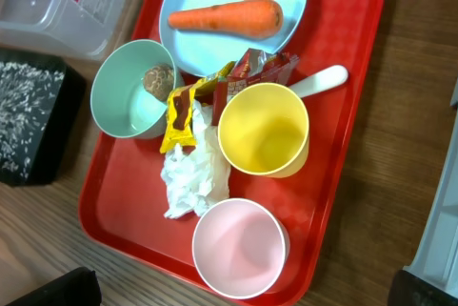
<question>which is closer to the gripper fingertips, the red tray at column 122, row 201 or the tissue?</question>
<answer>The tissue.</answer>
<question>From the gripper, is the yellow cup toward the left or right edge of the image?</question>
<answer>Right.</answer>
<question>Moving left or right — which one takes the gripper away from the pale green bowl at column 128, row 112?</question>
<answer>Right.</answer>
<question>Taking the yellow cup as the starting point, is the tissue up or down in the frame?</question>
<answer>Down.</answer>
